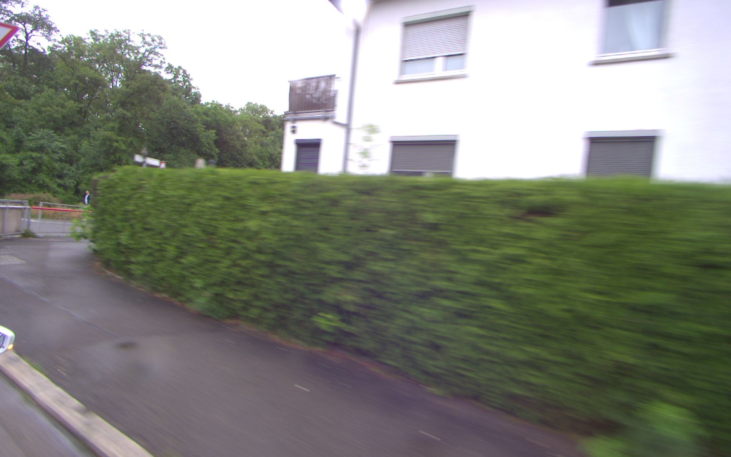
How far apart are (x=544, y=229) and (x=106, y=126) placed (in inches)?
1370

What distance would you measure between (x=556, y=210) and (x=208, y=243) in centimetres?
415

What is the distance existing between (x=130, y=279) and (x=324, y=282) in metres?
4.41

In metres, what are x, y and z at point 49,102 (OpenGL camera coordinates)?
(-26.79, 11.06, -31.67)

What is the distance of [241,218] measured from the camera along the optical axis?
469cm

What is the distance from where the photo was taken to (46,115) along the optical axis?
30787 mm

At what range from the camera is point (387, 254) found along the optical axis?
11.8 feet

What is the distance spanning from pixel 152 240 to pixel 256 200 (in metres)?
2.35

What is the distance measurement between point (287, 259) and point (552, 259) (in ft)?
8.96

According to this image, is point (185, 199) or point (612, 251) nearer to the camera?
point (612, 251)

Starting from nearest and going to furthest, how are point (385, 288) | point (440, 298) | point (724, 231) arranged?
1. point (724, 231)
2. point (440, 298)
3. point (385, 288)

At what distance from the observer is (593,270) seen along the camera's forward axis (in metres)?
2.74

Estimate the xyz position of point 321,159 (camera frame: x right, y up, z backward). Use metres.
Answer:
(-1.26, 2.10, -10.36)

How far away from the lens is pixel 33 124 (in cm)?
3111

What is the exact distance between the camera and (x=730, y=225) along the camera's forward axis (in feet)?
7.84

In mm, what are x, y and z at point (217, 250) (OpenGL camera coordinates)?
(-1956, -148, -4903)

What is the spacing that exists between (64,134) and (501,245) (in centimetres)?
4009

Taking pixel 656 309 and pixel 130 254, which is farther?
pixel 130 254

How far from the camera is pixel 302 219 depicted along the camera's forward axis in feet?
13.7

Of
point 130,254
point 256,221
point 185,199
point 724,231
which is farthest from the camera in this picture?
point 130,254

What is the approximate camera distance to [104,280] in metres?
6.53

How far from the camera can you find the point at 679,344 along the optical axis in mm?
2535
